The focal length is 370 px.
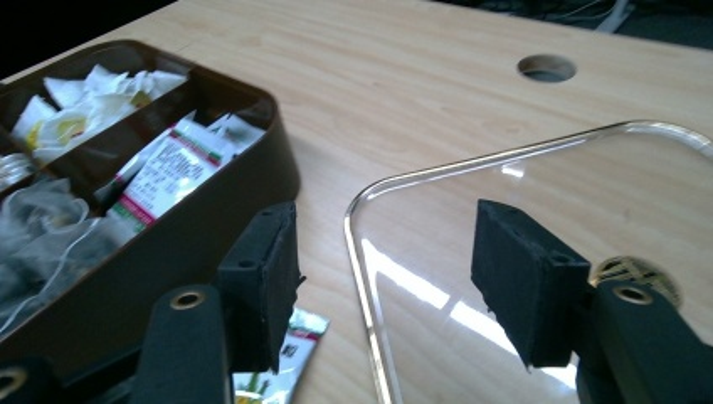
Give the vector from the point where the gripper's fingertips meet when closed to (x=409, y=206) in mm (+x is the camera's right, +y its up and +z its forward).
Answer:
(27, 4, 135)

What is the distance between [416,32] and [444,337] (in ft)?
1.118

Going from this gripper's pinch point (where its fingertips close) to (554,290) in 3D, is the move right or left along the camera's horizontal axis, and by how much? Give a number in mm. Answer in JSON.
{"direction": "right", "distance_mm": 28}

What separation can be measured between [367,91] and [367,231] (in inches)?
6.34

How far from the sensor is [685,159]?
24.4cm

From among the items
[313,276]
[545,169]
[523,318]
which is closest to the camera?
[523,318]

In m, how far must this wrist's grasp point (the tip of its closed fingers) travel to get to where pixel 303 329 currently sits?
0.111

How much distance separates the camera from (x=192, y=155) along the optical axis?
222 mm

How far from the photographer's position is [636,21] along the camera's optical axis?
5.541 ft

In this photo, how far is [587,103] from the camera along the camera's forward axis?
11.59 inches

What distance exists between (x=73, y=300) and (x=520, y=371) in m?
0.207

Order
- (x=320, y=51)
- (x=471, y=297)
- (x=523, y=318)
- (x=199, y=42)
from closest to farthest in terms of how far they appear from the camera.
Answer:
(x=523, y=318)
(x=471, y=297)
(x=320, y=51)
(x=199, y=42)

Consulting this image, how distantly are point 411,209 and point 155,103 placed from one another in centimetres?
20.8

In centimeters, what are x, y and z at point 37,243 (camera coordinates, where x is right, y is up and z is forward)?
(-16.5, -2.2, 18.9)

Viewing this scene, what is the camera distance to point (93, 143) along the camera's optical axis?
0.255 metres

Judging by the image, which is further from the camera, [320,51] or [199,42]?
[199,42]

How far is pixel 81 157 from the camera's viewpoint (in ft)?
0.824

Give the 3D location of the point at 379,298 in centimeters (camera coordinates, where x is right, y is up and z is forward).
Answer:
(1.3, -5.5, 20.7)

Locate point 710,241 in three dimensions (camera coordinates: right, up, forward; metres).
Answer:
(0.199, -0.022, 0.204)

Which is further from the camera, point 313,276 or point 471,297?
point 313,276

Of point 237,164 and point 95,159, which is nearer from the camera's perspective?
point 237,164

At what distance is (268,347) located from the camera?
0.071 m

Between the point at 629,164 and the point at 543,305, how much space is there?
0.238m

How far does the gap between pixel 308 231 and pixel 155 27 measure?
0.458 m

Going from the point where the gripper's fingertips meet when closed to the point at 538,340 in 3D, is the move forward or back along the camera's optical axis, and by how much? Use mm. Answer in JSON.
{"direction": "back", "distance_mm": 41}

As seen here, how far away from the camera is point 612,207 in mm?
227

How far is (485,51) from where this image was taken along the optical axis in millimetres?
366
